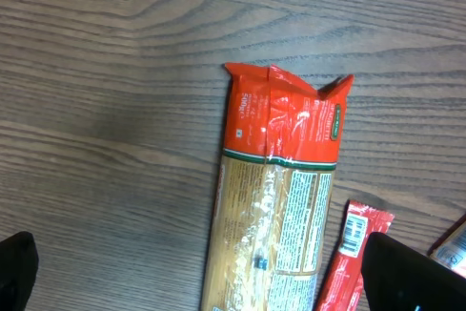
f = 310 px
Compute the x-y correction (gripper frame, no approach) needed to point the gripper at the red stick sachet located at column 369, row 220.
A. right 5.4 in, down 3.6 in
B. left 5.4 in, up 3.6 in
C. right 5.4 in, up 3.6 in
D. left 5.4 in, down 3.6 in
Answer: A.
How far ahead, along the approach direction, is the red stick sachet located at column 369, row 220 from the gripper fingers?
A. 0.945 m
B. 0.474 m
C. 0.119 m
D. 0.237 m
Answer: C.
